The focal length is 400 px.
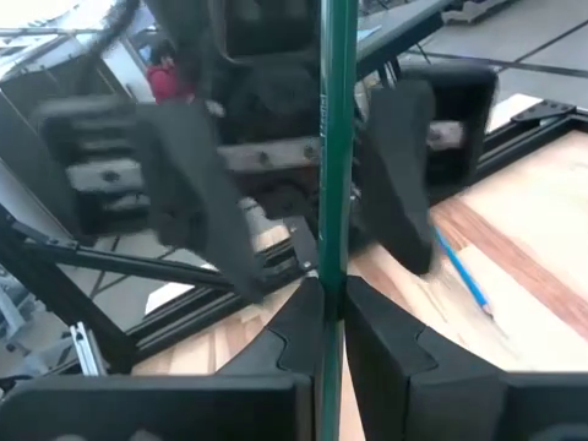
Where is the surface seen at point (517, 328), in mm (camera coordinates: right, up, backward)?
(203, -99, -359)

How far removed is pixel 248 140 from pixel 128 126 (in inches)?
1.91

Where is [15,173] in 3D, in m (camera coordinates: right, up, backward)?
(-2.275, 0.385, -3.217)

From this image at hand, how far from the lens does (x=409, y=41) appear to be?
95.3 cm

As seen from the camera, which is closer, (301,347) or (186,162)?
(301,347)

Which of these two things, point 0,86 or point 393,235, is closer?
point 393,235

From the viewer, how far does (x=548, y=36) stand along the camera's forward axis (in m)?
2.999

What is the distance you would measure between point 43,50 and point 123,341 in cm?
414.5

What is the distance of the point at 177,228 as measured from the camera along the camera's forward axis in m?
0.159

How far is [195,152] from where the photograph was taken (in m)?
0.134

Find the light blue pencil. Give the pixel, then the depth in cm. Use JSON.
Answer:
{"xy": [468, 278], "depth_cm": 42.8}

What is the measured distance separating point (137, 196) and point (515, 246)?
1.344ft

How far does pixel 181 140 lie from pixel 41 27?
464.4cm

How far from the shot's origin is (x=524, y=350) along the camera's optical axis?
34.0 centimetres

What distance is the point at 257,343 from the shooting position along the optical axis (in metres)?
0.068

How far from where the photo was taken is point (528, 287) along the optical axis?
388 millimetres

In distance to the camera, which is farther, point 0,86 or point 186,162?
point 0,86

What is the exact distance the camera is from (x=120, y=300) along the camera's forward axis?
8.408 ft
